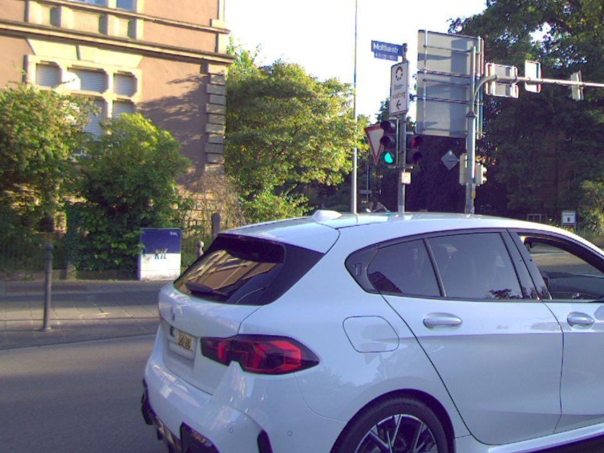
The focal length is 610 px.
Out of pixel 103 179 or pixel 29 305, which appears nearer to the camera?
pixel 29 305

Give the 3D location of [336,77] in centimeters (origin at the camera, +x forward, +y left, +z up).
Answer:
(1917, -113, 450)

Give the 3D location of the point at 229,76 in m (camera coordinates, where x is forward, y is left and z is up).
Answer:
(20.71, 2.31, 4.79)

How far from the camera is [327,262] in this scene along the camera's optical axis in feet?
9.51

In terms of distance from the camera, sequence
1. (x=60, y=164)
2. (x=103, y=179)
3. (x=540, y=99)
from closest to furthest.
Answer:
(x=103, y=179) < (x=60, y=164) < (x=540, y=99)

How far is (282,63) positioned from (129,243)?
8463mm

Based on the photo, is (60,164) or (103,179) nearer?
(103,179)

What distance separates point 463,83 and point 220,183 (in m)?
7.45

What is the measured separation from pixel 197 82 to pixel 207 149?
190 centimetres

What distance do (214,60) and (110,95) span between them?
10.2 feet

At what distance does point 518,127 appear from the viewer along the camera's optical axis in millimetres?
49254

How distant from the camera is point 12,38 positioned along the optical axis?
16.6m

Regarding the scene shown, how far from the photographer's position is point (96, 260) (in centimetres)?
1314

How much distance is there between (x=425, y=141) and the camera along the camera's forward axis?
190 ft

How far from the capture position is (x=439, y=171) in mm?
58896

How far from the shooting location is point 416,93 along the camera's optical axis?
17097 mm

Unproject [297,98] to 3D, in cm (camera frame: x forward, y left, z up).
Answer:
(1846, 8, 369)

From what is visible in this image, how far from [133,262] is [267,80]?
7.62 m

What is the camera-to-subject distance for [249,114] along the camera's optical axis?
22.5 m

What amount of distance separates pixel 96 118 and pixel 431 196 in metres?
47.6

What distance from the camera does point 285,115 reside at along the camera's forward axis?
18876 mm

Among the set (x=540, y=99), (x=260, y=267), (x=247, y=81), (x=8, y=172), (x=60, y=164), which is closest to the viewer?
(x=260, y=267)

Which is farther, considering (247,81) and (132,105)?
(247,81)
